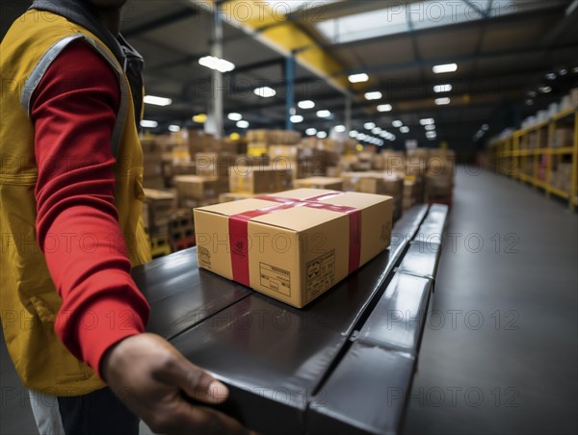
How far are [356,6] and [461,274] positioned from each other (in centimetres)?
681

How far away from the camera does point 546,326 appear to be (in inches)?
92.8

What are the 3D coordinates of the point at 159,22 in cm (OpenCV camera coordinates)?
(-287, -432, 692)

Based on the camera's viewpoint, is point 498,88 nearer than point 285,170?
No

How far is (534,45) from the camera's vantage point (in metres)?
9.02

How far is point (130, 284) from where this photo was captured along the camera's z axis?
1.61 ft

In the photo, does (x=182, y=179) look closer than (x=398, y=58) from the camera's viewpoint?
Yes

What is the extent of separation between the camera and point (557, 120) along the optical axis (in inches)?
316

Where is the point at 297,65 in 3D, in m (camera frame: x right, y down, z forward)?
(0.26, -4.89, 10.07)

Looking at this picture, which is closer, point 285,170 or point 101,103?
point 101,103

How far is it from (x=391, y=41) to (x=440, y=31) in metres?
1.74

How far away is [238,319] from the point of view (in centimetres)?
80

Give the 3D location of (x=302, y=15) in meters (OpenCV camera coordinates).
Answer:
(0.36, -5.21, 8.06)

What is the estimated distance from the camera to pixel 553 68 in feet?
35.4

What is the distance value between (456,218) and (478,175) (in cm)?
1447

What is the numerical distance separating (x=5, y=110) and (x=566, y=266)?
4781 mm

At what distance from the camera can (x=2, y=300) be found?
0.77 metres

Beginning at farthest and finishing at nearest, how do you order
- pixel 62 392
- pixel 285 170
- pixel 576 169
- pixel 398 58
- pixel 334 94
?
pixel 334 94
pixel 398 58
pixel 576 169
pixel 285 170
pixel 62 392

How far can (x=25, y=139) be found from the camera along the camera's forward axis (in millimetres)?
647

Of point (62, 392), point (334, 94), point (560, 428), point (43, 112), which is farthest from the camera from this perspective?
point (334, 94)

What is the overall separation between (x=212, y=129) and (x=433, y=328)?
22.5ft

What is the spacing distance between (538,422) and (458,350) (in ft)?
1.91

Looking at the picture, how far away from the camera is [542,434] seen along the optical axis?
1.47 meters
